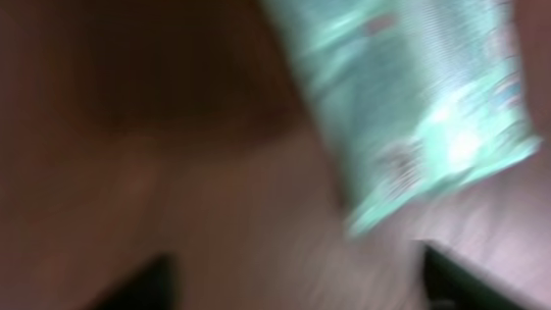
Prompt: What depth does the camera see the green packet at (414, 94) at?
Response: Estimated at 0.144m.

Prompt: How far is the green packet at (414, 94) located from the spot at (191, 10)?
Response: They're about 0.107m apart.

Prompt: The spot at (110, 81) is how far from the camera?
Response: The spot at (110, 81) sits about 0.159m away.

